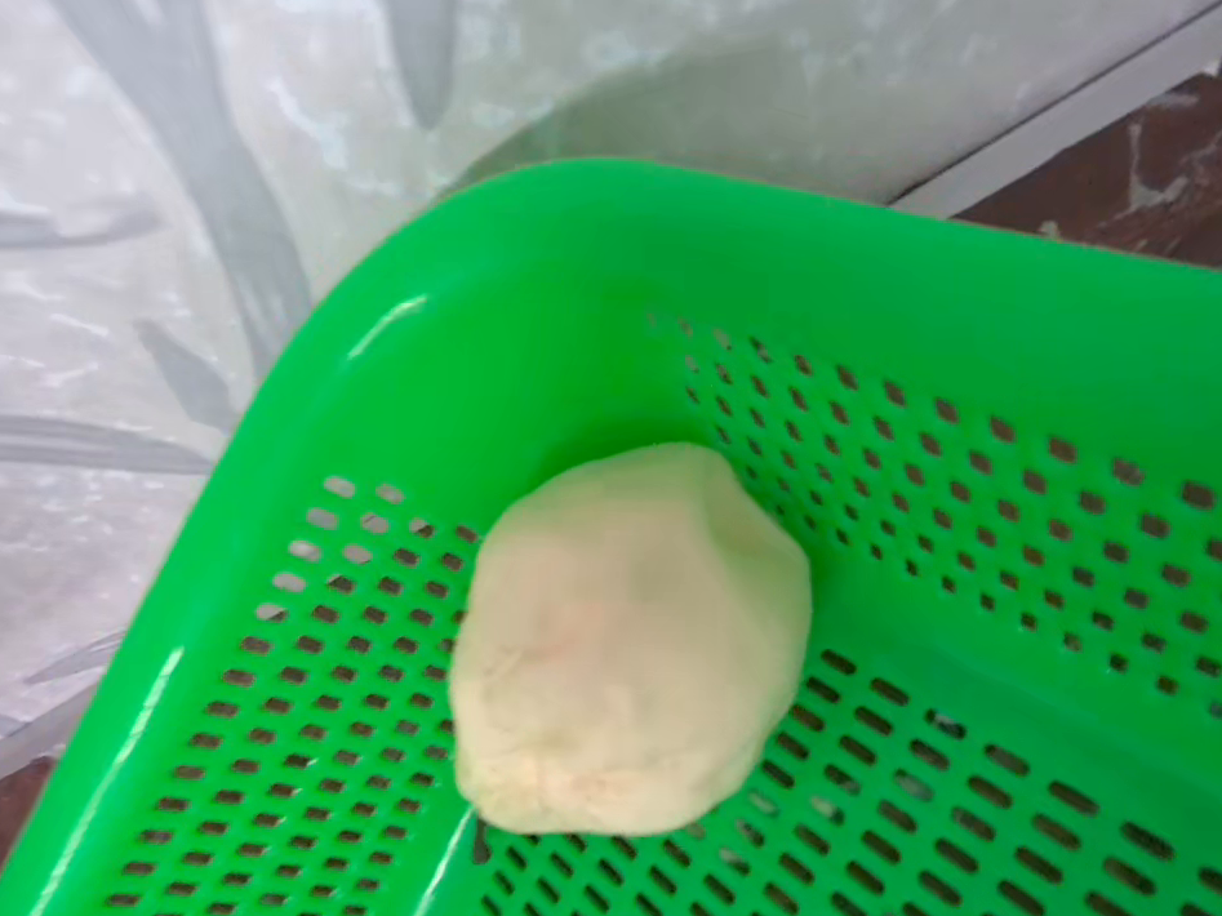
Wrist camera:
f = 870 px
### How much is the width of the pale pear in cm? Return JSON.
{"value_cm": 6.8}

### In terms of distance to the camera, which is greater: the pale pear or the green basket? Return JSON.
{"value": "pale pear"}

